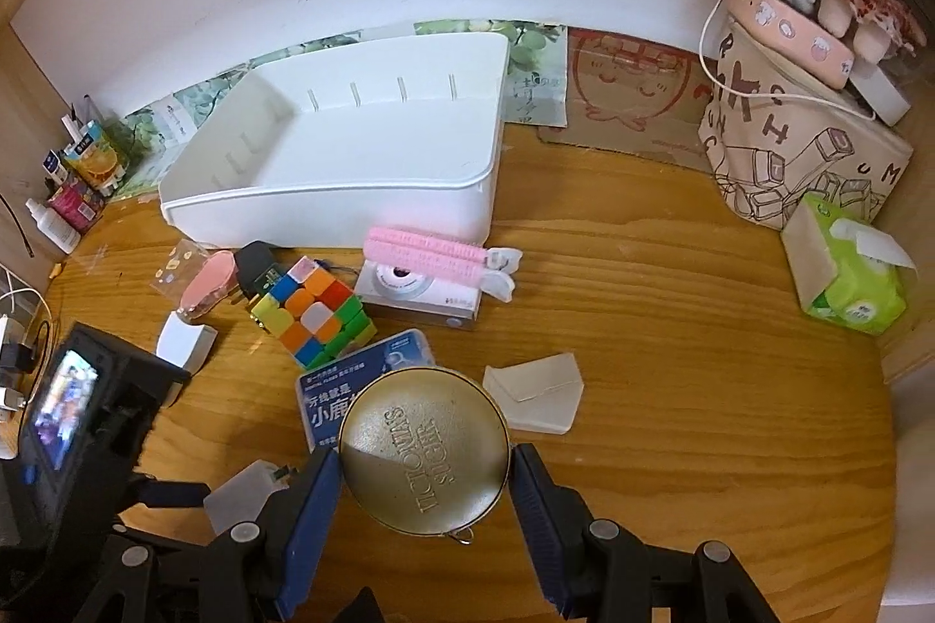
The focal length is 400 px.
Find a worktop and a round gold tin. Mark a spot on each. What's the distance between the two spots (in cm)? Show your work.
Worktop: pixel (677, 347), depth ≈ 24.6 cm
Round gold tin: pixel (423, 450), depth ≈ 11.3 cm
Difference across the image ≈ 18.4 cm
Depth difference = 24.6 − 11.3 = 13.3 cm
Total distance = √(difference across the image² + depth difference²) = √(18.4² + 13.3²) = 22.7 cm
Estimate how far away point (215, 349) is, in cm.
31.2
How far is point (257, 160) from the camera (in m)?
0.412
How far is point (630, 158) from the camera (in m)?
0.321
